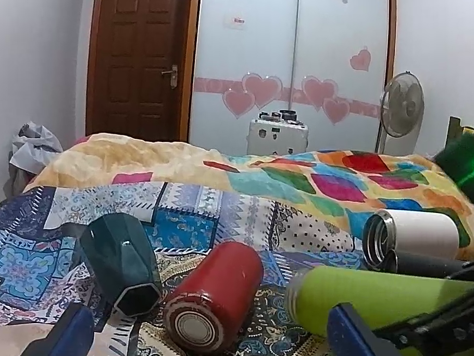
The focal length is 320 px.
Given that the dark green faceted cup at [120, 269] won't move, must the red cup at [216, 295] go left or right to reach it?
Options: right | left
-> left
Is the red cup at [216, 295] too wide for the jaws at an opening of 1 inch?
Options: No | Yes
-> Yes
